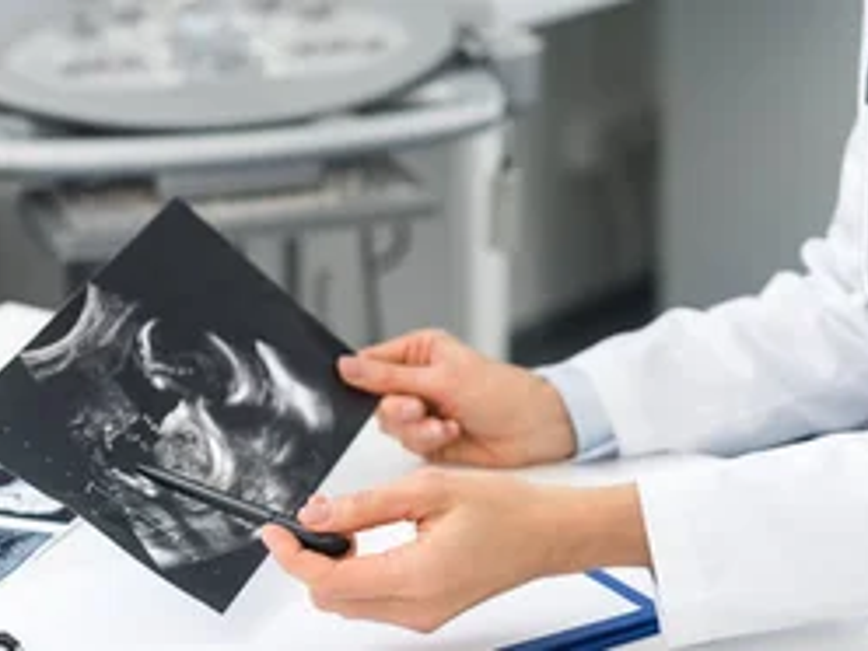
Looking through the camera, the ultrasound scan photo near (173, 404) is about two hundred thirteen centimetres away.
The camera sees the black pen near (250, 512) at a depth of two hundred seven centimetres.
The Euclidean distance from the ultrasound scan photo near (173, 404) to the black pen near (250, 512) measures ten centimetres.
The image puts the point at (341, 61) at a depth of three hundred twenty centimetres.
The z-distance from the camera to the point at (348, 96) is three hundred thirteen centimetres.
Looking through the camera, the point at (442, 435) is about two hundred twenty-eight centimetres away.
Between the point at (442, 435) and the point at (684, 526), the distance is thirty centimetres.
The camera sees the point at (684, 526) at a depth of two hundred two centimetres.
